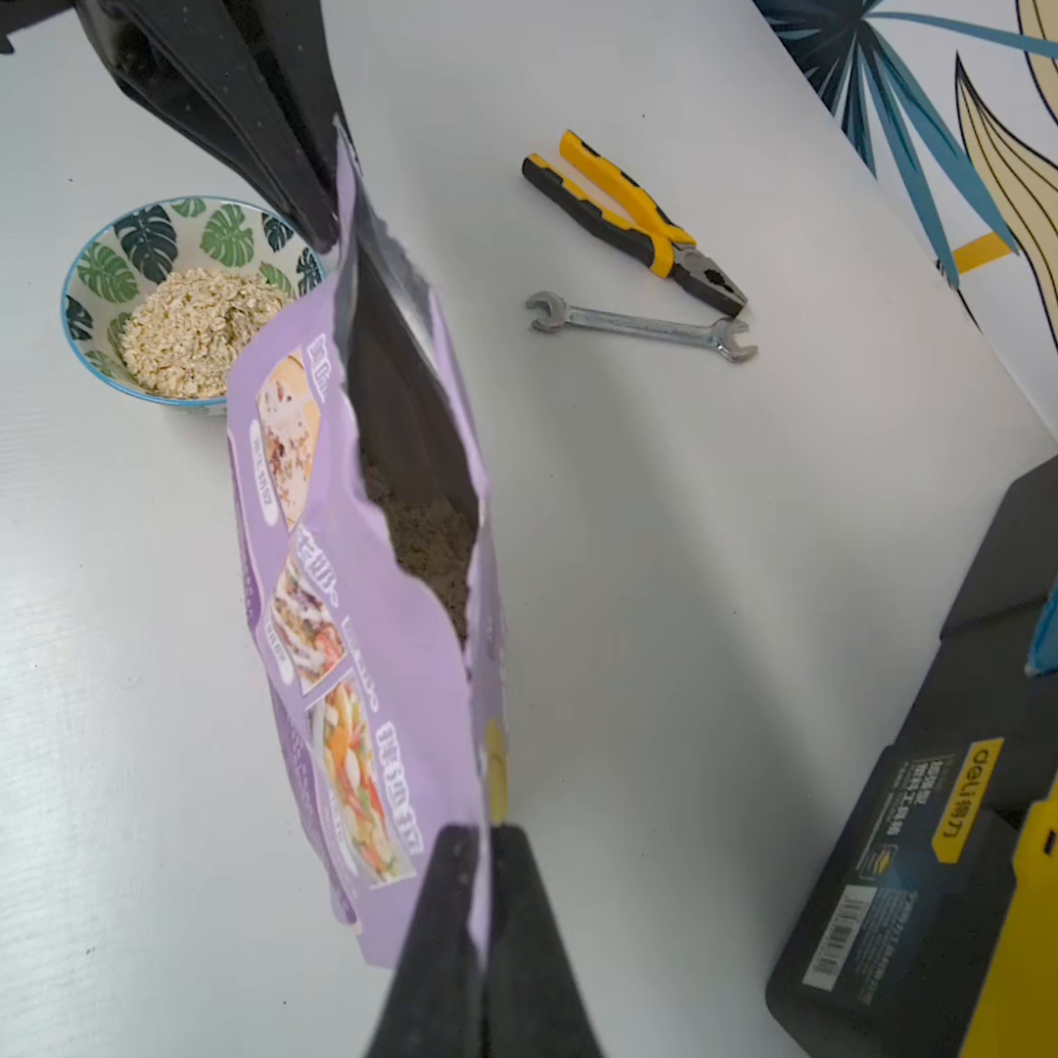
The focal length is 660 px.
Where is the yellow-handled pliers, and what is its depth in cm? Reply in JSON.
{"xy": [653, 241], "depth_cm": 43.9}
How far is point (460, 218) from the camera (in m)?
0.44
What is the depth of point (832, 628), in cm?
35.9
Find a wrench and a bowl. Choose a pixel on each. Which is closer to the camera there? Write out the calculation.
Wrench: at (562, 314), depth ≈ 41.5 cm
Bowl: at (183, 233), depth ≈ 35.5 cm
Depths: 35.5 < 41.5
Closer: bowl
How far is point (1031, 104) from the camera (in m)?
0.43
